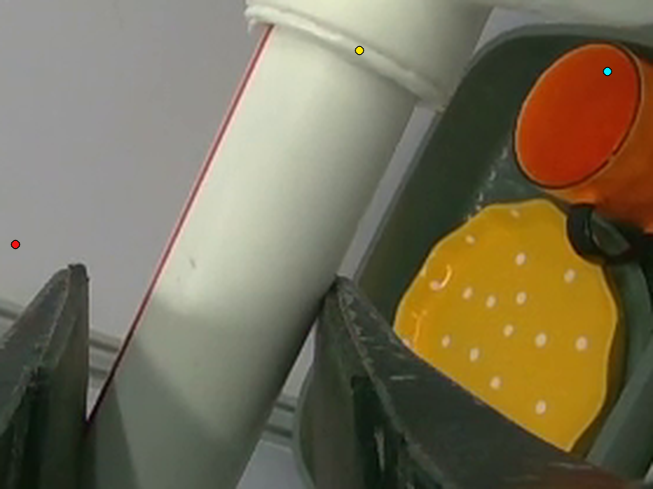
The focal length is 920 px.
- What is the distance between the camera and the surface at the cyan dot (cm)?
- Approximately 51.3 cm.
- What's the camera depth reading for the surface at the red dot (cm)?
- Approximately 62.6 cm.
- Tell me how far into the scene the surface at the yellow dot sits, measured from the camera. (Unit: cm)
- Approximately 12.1 cm.
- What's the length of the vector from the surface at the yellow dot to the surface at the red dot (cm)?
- Approximately 55.3 cm.
